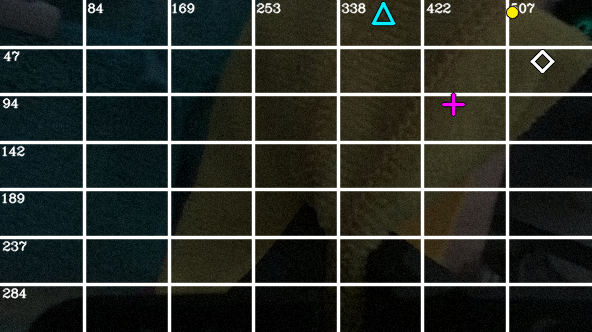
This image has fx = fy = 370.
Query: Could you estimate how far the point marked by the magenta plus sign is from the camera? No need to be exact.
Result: Estimated at 8 cm.
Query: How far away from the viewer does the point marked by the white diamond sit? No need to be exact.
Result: 8 cm, roughly.
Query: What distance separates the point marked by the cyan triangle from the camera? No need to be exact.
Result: Maybe 9 cm.
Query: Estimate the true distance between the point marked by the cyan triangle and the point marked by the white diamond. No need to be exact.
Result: The distance is about 4 cm.
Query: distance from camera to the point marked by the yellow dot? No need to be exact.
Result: Maybe 8 cm.
